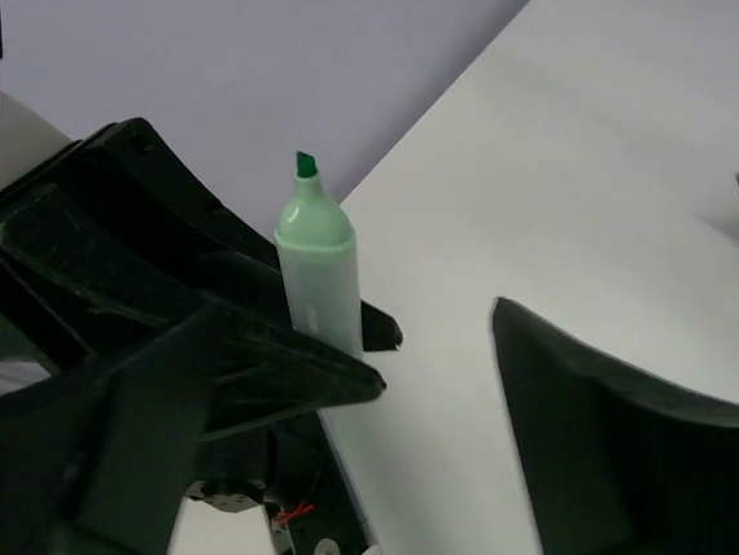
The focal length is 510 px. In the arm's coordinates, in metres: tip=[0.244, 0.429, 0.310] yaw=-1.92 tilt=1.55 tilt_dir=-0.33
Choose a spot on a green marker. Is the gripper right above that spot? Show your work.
Green marker: at (315, 234)
Going straight down, the gripper lands at: (633, 490)
Error right in the image ≈ 0.005 m, after correcting for the viewing angle (in raw pixels, the point is left of the landing spot)
Error up in the image ≈ 0.013 m
Image right, in the arm's axes = (cos(yaw), sin(yaw)) = (cos(-1.92), sin(-1.92)) = (-0.342, -0.940)
Image up, in the arm's axes = (-sin(yaw), cos(yaw)) = (0.940, -0.342)
Move = error right * image right + error up * image up = 0.005 * (-0.342, -0.940) + 0.013 * (0.940, -0.342) = (0.011, -0.009) m
Goal = tip + move = (0.244, 0.429) + (0.011, -0.009) = (0.255, 0.420) m
Distance to move = sqrt(0.011^2 + (-0.009)^2) = 0.014 m
Lined up (within 0.02 m)? 0.014 < 0.02, so yes
